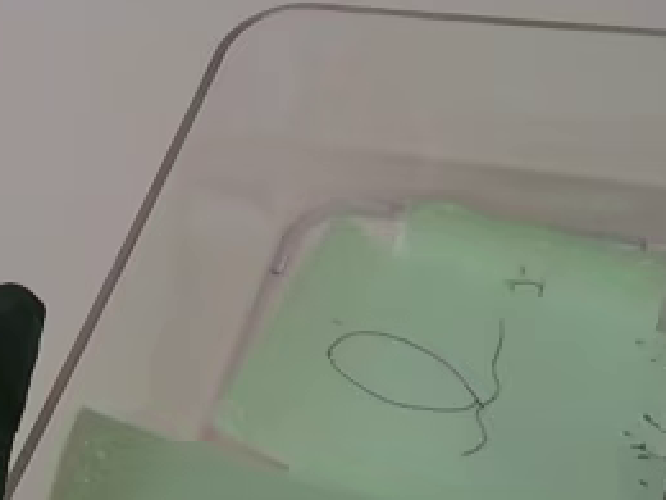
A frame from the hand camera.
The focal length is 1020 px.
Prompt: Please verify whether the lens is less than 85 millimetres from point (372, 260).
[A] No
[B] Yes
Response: A

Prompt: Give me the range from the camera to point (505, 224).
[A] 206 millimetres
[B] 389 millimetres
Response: A

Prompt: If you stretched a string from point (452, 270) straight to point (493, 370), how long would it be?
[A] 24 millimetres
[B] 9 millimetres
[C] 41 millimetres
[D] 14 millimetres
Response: A

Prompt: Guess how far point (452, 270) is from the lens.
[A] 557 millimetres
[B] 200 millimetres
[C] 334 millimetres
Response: B

